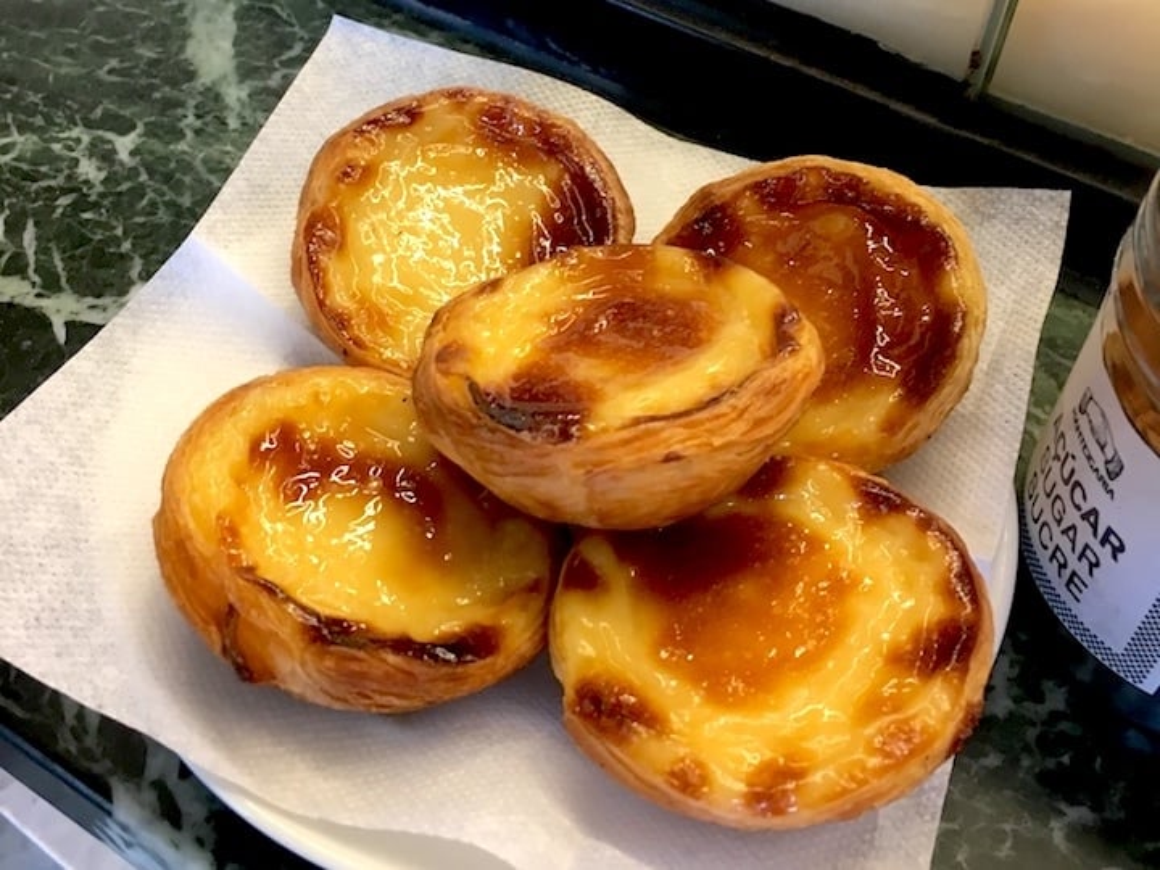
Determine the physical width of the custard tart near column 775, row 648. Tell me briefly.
Measured across, the custard tart near column 775, row 648 comes to 74 millimeters.
